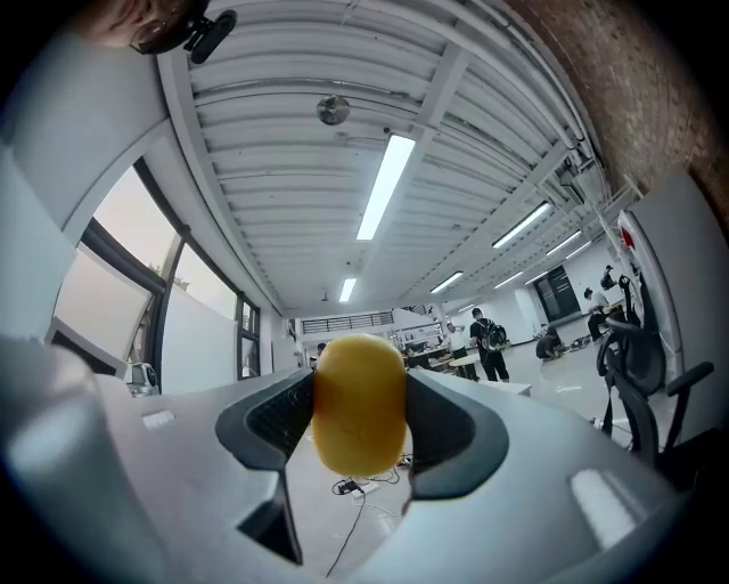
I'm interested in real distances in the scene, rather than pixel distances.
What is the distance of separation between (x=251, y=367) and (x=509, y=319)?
6566 mm

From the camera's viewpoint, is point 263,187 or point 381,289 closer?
point 263,187

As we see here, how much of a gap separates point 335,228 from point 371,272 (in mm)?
1416

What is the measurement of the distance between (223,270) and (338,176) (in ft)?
6.20

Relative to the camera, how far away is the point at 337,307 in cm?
451.5

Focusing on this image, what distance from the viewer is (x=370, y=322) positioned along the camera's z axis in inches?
200.48

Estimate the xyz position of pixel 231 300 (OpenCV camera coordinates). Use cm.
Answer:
(-206.7, 19.1, 230.4)

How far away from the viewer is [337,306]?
4.53 meters

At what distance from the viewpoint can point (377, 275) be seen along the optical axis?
3.45 meters

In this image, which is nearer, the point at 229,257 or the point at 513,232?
the point at 229,257

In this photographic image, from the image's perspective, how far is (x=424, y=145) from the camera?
3.393ft

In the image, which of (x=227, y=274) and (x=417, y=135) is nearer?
(x=417, y=135)

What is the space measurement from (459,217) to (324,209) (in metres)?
1.84

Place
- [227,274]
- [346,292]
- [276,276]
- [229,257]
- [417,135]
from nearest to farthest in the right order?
[417,135] < [229,257] < [227,274] < [276,276] < [346,292]

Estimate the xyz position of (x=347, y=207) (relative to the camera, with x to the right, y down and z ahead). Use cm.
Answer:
(-17.0, -86.8, 172.9)

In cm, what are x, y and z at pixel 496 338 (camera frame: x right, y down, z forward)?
(184.2, 69.5, 200.5)

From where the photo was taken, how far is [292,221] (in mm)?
1748

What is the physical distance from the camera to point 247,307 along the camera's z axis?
2.94 m

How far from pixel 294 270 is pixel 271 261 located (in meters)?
0.44

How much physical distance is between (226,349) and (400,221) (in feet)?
9.60

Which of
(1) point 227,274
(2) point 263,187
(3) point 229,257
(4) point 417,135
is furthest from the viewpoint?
(1) point 227,274

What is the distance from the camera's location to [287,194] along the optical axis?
1420 mm

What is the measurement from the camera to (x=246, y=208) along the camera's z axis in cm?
141.7
